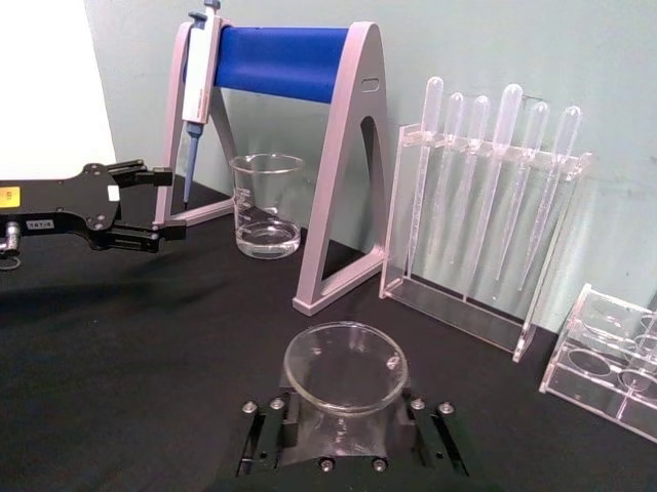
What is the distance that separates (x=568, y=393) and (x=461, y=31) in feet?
1.10

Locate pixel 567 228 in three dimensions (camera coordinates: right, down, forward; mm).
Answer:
(210, -16, 349)

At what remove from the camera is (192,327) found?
15.44 inches

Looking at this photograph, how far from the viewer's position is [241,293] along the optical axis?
447 millimetres

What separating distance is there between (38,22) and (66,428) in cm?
89.4

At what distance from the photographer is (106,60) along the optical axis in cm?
88.4

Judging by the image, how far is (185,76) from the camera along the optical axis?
0.50m

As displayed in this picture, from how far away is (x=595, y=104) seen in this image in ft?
1.07

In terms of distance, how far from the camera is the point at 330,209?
38.9 cm

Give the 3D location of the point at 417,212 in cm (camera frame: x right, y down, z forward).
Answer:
(9.4, -3.5, 41.7)

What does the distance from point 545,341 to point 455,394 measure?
128 millimetres

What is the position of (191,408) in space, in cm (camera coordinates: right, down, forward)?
(-10.3, 12.4, 30.7)

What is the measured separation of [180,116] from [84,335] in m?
0.29

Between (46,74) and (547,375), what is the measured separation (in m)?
1.06

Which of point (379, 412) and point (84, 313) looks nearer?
point (379, 412)

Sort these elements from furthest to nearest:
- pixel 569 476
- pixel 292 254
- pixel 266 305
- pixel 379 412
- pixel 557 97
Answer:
pixel 292 254 → pixel 266 305 → pixel 557 97 → pixel 569 476 → pixel 379 412

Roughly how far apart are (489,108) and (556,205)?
0.11 metres

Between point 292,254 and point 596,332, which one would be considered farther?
point 292,254

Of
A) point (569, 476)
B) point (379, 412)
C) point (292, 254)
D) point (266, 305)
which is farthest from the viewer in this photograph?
point (292, 254)

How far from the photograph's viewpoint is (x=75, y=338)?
1.217 feet

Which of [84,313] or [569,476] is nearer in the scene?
[569,476]

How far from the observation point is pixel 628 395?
0.31 m

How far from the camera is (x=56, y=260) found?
0.49 m
